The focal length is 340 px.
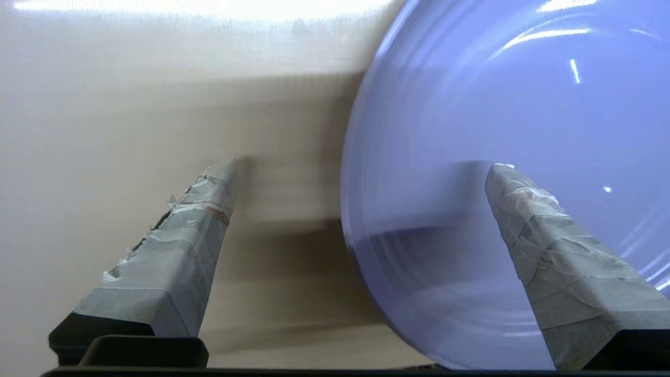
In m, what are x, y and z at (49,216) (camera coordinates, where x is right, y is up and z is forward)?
(-0.117, -0.009, 0.137)

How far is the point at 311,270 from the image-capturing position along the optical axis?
162 mm

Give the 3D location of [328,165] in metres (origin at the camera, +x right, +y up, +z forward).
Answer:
(-0.004, 0.012, 0.142)

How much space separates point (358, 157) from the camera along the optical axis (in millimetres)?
143

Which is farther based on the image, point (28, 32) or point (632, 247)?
point (632, 247)

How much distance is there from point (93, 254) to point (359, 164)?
4.75 inches

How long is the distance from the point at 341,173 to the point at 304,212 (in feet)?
0.078

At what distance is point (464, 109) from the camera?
0.140 m

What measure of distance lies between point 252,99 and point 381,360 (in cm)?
15.2

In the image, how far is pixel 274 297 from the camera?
0.165m

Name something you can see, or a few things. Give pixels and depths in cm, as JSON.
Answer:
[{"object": "plate", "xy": [497, 104], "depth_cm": 14.0}]

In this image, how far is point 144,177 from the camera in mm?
135

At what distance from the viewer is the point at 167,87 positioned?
4.88 inches

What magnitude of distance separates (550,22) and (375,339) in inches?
6.47

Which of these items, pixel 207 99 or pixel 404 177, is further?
pixel 404 177

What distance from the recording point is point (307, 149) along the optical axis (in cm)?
13.9

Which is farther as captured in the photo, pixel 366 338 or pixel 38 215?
pixel 366 338

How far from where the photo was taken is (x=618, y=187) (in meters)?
0.158
